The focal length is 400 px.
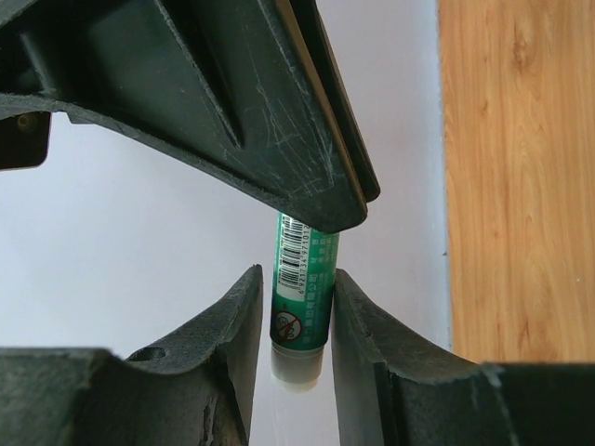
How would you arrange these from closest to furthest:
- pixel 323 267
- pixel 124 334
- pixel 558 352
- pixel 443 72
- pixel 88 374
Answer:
1. pixel 88 374
2. pixel 323 267
3. pixel 558 352
4. pixel 124 334
5. pixel 443 72

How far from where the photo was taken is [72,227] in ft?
1.643

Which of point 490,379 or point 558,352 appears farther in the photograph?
point 558,352

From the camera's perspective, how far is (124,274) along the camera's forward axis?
0.508m

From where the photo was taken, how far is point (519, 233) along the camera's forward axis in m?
0.417

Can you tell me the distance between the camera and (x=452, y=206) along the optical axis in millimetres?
539

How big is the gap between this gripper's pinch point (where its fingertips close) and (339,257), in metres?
0.412

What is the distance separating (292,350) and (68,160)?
1.613 ft

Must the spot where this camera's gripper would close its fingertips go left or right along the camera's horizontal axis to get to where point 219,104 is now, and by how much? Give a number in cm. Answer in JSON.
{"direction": "left", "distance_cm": 1.9}

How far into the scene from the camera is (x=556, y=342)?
1.211 ft

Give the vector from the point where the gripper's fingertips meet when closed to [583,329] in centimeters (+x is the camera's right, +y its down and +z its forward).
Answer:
(24.8, 7.3, 19.2)

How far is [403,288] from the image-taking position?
0.571 meters

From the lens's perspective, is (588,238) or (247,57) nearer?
(247,57)

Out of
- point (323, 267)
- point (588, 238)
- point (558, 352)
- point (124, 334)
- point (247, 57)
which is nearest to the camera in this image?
point (247, 57)

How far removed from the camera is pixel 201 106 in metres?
0.100

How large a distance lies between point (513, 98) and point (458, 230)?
0.174 metres

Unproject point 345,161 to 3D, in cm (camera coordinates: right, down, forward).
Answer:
(1.1, -1.5, 9.6)

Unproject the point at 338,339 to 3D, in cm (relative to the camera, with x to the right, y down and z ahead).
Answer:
(1.1, 3.2, 10.8)

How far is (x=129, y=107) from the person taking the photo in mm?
106

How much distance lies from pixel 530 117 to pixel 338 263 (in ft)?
0.938

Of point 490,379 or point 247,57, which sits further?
point 247,57

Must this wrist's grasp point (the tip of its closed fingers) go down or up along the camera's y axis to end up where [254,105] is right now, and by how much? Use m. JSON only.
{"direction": "up", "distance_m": 0.047}

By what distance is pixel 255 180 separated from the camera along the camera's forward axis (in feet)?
0.336

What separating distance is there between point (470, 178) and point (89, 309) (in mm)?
502

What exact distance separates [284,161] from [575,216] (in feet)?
1.159

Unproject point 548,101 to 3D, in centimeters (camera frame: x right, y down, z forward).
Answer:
(23.9, -11.6, 37.9)

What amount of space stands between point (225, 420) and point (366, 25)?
62.0 centimetres
